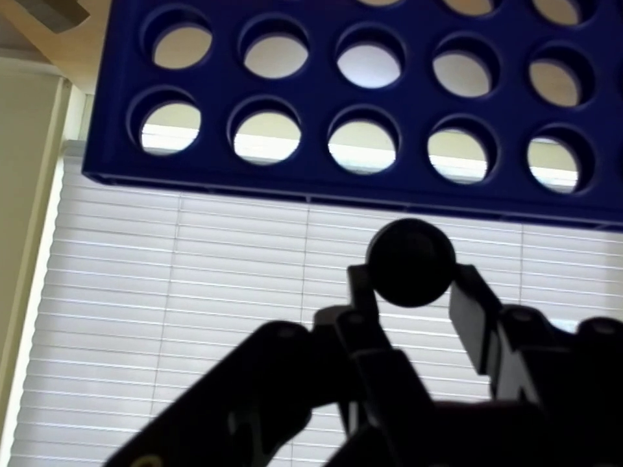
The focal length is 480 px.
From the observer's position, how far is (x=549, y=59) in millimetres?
177

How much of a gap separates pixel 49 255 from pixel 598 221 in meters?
0.715

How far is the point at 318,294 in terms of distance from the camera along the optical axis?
697 mm

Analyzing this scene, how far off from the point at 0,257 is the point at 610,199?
74.9 cm

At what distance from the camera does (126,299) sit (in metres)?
0.688

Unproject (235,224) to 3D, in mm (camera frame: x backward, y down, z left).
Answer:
(-710, -14, 113)

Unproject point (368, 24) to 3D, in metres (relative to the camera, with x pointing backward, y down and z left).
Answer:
(-0.172, -0.076, -0.021)

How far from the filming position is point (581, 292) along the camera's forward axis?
27.87 inches

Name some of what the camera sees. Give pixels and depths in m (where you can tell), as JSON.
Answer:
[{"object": "black ring", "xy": [410, 263]}, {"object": "blue gameboard", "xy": [316, 181], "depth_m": 0.162}]

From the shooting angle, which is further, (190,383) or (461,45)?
(190,383)

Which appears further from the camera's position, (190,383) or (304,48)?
(190,383)

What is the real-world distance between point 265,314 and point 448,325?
26.9 cm

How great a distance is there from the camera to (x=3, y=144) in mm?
711

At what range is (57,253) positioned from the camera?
696 mm

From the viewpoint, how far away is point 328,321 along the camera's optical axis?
0.138 metres

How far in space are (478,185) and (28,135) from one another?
736 mm

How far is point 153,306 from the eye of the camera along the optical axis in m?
0.687

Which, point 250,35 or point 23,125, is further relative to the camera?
point 23,125
